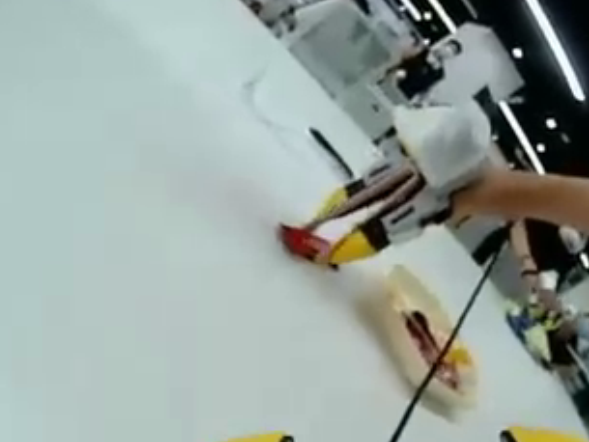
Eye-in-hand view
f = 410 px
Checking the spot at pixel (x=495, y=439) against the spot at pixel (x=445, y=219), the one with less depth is the spot at pixel (x=445, y=219).
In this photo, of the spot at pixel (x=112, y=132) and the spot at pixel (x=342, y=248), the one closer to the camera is the spot at pixel (x=112, y=132).
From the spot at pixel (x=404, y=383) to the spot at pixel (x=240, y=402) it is 23.8 centimeters.
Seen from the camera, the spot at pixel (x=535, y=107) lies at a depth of 455.1 centimeters.
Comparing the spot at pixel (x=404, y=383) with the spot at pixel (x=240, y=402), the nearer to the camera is the spot at pixel (x=240, y=402).
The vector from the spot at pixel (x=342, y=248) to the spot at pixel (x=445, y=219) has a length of 10.5 centimeters.
